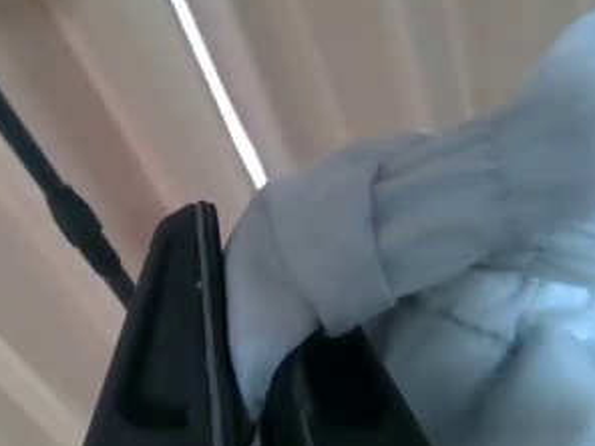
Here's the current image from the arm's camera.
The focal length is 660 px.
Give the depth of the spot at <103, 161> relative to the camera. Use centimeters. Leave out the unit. 67.3
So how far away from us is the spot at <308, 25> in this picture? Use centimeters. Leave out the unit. 64.1
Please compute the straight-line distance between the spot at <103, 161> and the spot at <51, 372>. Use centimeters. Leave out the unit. 34.1
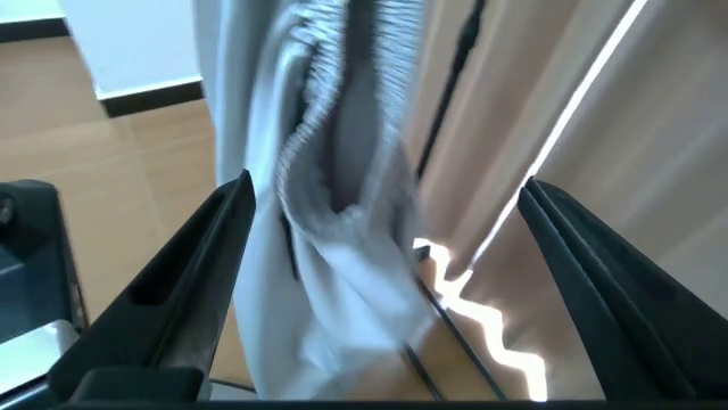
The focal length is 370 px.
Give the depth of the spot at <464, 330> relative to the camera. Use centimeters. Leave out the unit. 105.2
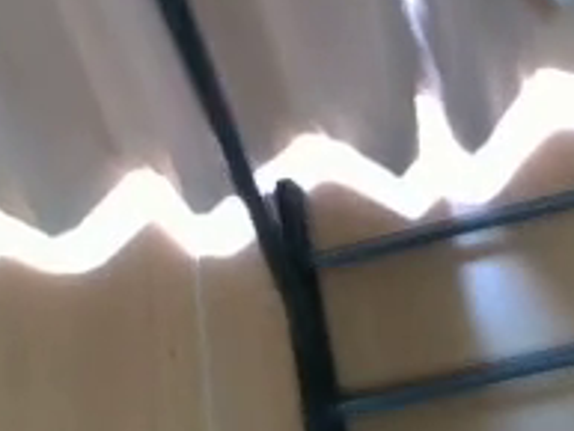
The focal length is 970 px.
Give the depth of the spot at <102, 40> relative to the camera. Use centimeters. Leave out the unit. 78.8
